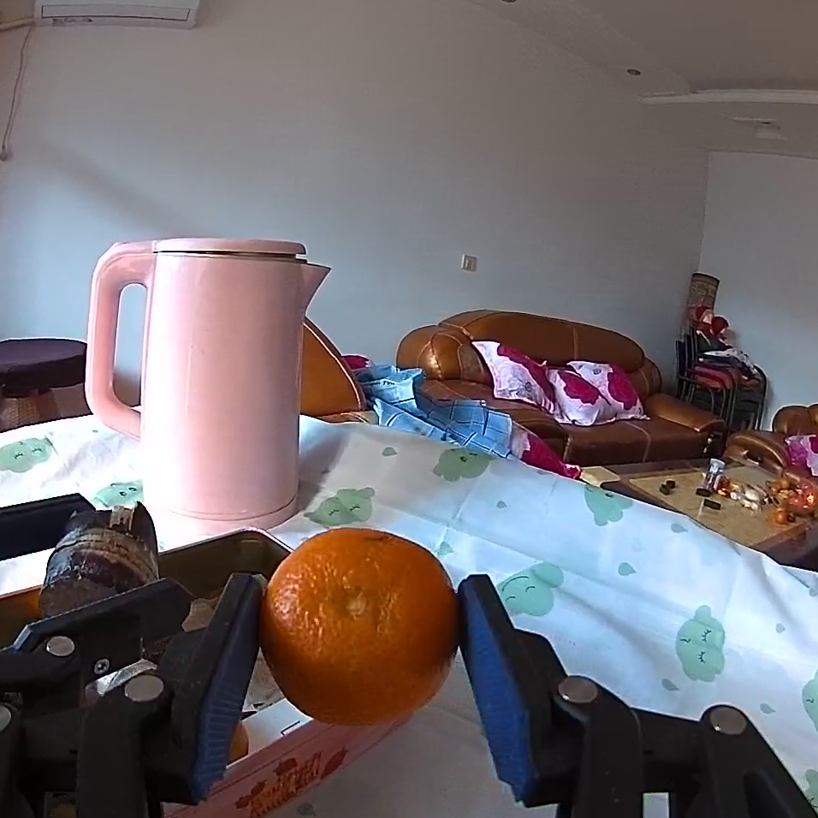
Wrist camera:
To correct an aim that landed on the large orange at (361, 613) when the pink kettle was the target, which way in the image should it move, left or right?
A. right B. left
B
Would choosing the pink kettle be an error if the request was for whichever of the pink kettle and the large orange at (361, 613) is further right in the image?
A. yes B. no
A
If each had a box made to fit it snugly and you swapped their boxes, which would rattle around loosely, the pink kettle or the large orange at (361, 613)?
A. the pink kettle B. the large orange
B
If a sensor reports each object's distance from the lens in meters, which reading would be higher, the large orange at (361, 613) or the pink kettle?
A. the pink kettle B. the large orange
A
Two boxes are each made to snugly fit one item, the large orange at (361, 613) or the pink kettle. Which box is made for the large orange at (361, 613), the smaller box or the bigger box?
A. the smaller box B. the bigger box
A
